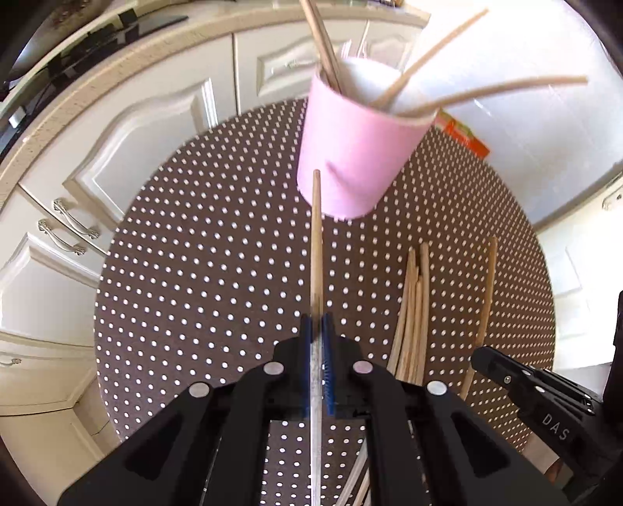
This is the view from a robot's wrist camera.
Pixel (423, 242) further away than pixel (231, 324)? Return a boolean.
true
Pixel (231, 324) to pixel (209, 247), how far, in meters? Tell me briefly.
Somewhere around 0.064 meters.
Assess if pixel (257, 58) is at a larger distance from the camera than pixel (427, 327). Return a boolean.
true
